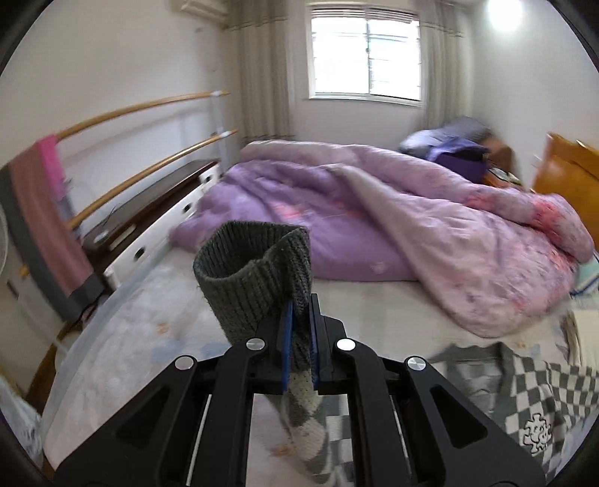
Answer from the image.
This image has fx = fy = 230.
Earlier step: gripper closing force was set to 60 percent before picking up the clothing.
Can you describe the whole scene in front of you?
I'm looking at a bedroom with a large bed, with bunched-up purple and pink floral bedding towards its far side. My black gripper is holding up a dark grey knitted item, and a checked garment lies on the bed to the right. There is a bright window with curtains at the back, and wooden rails run along the left wall.
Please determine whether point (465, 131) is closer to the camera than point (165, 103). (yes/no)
no
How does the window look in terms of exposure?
Very bright and overexposed
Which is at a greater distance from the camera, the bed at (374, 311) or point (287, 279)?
bed at (374, 311)
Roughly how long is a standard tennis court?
A standard tennis court is about 23.8 metres long.
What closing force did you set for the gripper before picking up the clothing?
I set the gripper closing force to 60 percent.
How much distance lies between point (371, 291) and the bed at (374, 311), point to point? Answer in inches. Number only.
2.5
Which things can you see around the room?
I can see a bed, floral bedding, a dark knitted item, a checked garment, wooden rails, curtains and a window.
